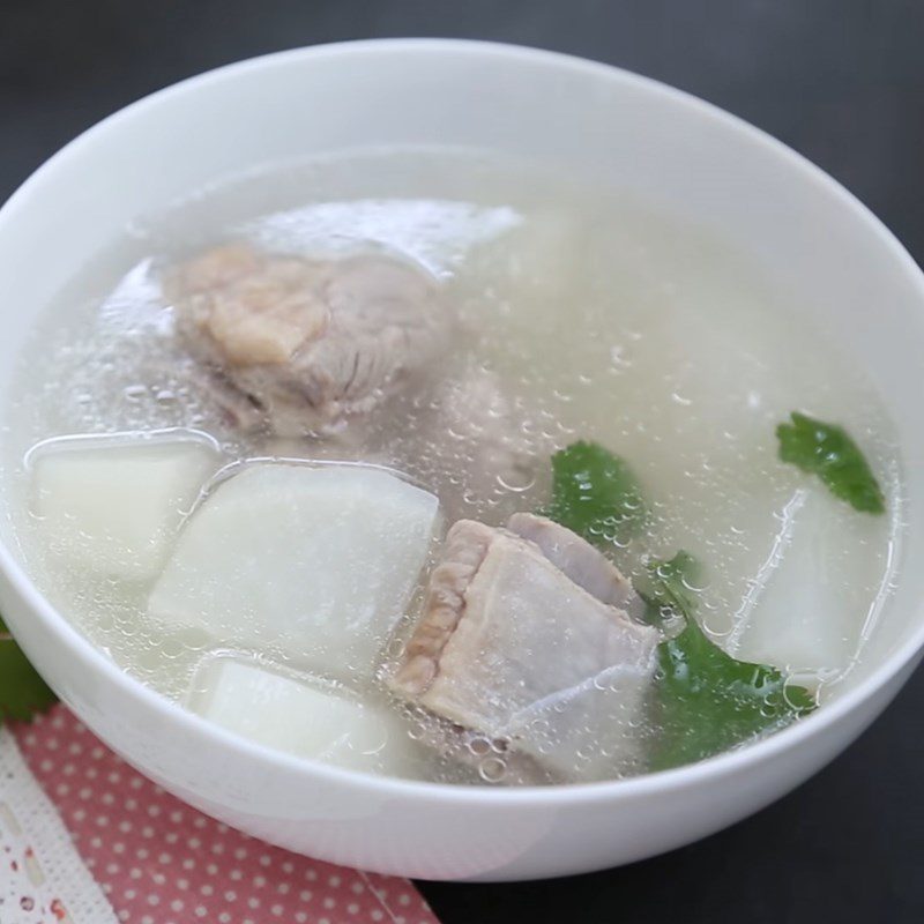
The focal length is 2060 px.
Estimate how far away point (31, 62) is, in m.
0.483
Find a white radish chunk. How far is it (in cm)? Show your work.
Pixel: (302, 564)
Edge pixels: (154, 589), (431, 538)
Size in the image = sqrt((431 - 154)**2 + (589 - 538)**2) = 282 px
Physical size ~ 4.6 cm
Depth = focal length * physical size / size in the image = 2060 * 4.6 / 282 = 33.6 cm
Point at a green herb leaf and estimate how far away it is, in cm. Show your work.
Pixel: (708, 682)
Edge pixels: (657, 561), (736, 744)
Size in the image = sqrt((736 - 657)**2 + (744 - 561)**2) = 199 px
Physical size ~ 3.1 cm
Depth = focal length * physical size / size in the image = 2060 * 3.1 / 199 = 32.1 cm
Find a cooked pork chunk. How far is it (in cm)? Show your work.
Pixel: (306, 333)
Edge pixels: (177, 326), (447, 340)
Size in the image = sqrt((447 - 177)**2 + (340 - 326)**2) = 270 px
Physical size ~ 4.9 cm
Depth = focal length * physical size / size in the image = 2060 * 4.9 / 270 = 37.4 cm
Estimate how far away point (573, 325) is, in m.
0.395
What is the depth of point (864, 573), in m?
0.351
